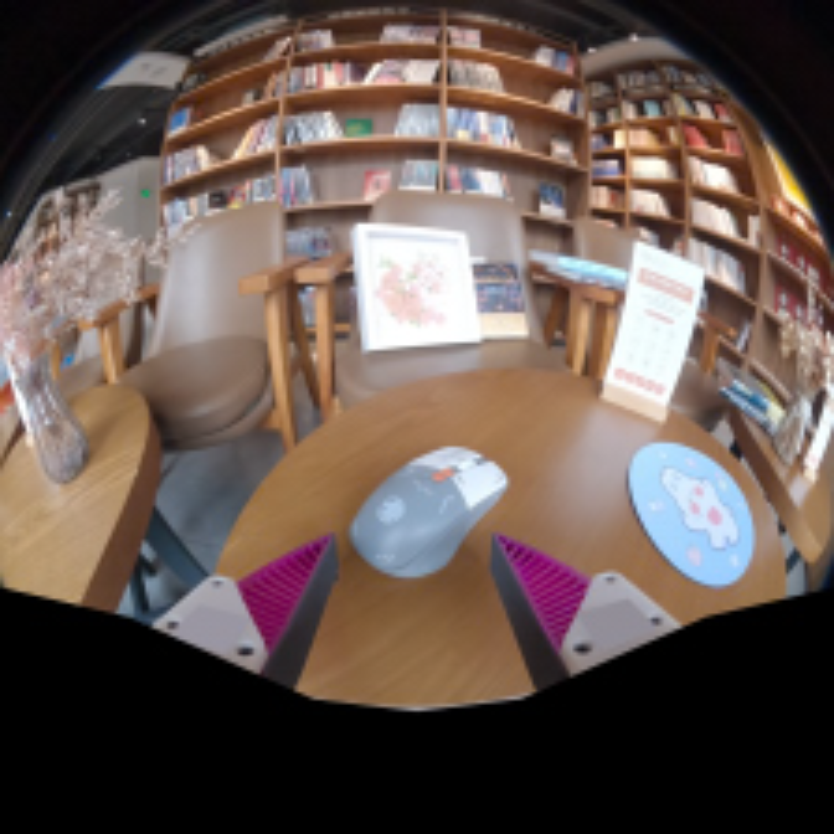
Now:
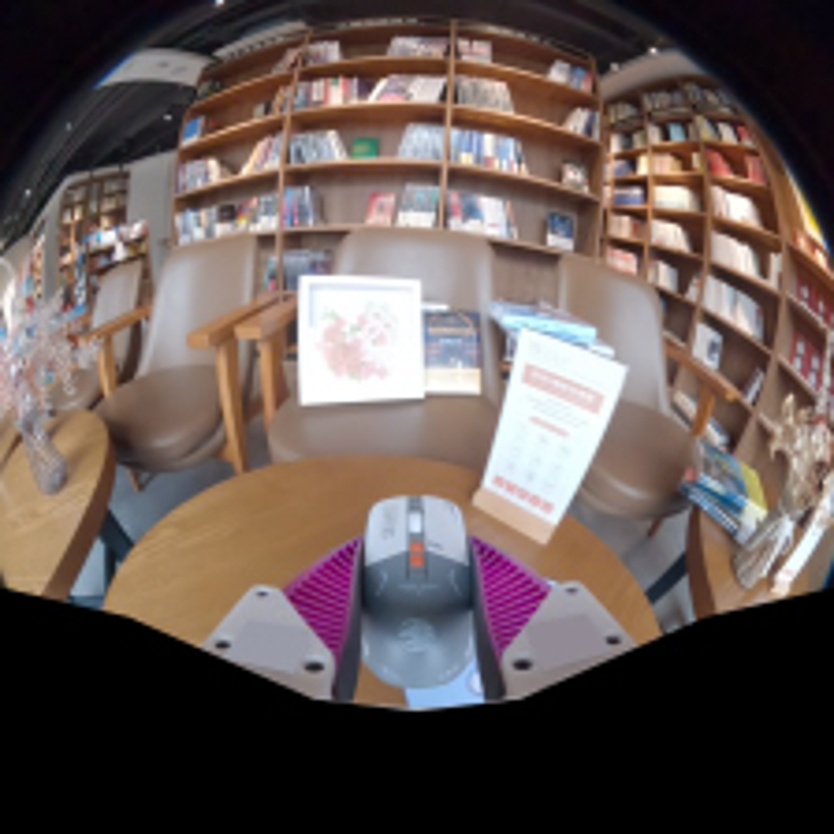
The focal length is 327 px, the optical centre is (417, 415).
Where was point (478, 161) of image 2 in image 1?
[474, 138]
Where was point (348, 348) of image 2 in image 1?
[406, 295]
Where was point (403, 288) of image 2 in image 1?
[451, 239]
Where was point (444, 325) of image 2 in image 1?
[488, 275]
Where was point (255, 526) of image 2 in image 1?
[420, 436]
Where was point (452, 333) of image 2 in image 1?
[495, 282]
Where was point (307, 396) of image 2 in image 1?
[372, 342]
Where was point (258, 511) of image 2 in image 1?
[414, 423]
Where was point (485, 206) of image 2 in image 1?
[483, 179]
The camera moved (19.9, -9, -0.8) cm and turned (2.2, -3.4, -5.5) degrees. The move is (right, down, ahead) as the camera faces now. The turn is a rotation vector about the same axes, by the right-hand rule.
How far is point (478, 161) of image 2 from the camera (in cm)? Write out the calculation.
Match in image 1: (474, 138)
Lens distortion: too large to triangulate
Depth ~ 124.3 cm
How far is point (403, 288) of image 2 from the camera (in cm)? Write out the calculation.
Match in image 1: (451, 239)
Lens distortion: too large to triangulate
Depth ~ 73.6 cm
